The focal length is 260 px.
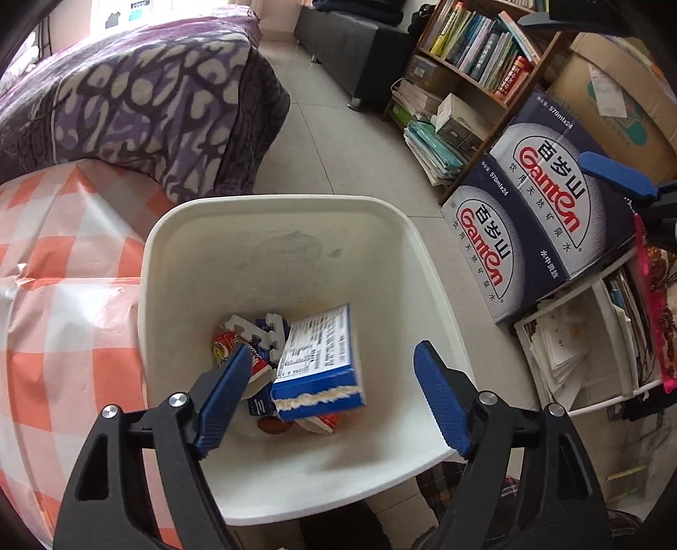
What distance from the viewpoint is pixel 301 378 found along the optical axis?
12.7 centimetres

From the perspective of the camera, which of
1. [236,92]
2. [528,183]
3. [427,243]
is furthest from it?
[427,243]

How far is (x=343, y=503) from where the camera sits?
107 millimetres

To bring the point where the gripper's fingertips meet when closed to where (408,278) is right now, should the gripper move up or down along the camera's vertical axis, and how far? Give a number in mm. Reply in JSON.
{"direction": "up", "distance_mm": 37}

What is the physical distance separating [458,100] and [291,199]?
28.19 inches

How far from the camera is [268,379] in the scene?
12.29 inches

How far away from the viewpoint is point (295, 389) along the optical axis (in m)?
0.12

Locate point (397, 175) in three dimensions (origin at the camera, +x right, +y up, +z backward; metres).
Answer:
(0.192, 0.312, -0.720)

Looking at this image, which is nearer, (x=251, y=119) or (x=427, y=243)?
(x=251, y=119)

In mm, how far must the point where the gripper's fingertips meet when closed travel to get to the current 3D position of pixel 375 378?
198

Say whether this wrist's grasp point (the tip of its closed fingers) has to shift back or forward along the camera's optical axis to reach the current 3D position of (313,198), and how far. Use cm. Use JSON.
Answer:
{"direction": "forward", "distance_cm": 7.6}

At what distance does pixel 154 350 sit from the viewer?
4.90 inches

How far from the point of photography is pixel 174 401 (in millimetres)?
67

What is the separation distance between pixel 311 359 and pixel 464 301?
52.8cm

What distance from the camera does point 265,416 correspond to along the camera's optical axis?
1.061 feet

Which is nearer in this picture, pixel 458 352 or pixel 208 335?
pixel 458 352

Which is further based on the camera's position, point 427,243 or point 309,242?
point 427,243

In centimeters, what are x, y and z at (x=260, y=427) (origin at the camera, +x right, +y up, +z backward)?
(-10.4, -21.2, -32.2)

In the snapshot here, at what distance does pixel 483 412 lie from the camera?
0.06 m

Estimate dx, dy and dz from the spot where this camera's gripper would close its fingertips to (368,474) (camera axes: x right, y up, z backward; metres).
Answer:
(0.024, -0.096, -0.008)

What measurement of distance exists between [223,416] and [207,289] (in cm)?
20.0

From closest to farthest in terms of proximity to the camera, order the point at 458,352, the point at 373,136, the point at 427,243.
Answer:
the point at 458,352 → the point at 427,243 → the point at 373,136

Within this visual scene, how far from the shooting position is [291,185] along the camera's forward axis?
0.58 metres

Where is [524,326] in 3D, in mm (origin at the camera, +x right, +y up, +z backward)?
(471, -114, -511)

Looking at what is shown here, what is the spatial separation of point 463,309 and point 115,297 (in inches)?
24.29

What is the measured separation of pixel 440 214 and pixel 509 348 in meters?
0.42

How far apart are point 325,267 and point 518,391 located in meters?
0.59
